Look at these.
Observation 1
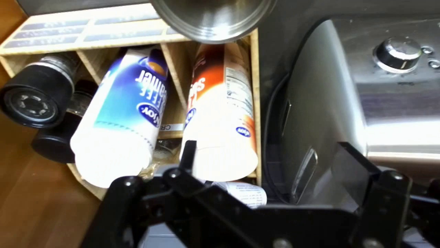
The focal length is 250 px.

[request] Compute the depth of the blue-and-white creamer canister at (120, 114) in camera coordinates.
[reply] 23.6 cm.
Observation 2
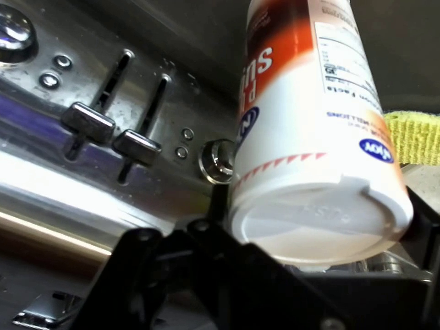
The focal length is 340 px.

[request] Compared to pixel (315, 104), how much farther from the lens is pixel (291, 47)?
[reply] 2.9 cm.
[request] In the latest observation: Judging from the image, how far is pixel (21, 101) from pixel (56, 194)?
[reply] 6.0 cm.
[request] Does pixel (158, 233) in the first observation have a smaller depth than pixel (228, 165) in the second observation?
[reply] No.
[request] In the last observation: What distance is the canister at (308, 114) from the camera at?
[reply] 13.2 cm.
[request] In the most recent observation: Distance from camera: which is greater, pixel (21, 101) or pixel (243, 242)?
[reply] Pixel (21, 101).
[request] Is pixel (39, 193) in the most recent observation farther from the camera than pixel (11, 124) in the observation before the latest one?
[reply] No.
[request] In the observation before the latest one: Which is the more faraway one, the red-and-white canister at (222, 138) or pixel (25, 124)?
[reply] Pixel (25, 124).
